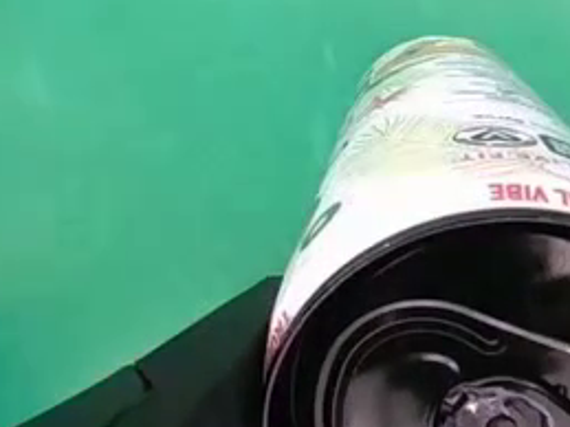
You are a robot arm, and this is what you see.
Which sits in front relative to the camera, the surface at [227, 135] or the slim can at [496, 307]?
slim can at [496, 307]
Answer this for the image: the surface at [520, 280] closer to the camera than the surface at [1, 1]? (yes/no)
yes
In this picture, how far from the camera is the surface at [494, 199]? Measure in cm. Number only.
7.3
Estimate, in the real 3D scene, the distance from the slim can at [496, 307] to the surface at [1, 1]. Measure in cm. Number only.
29.8
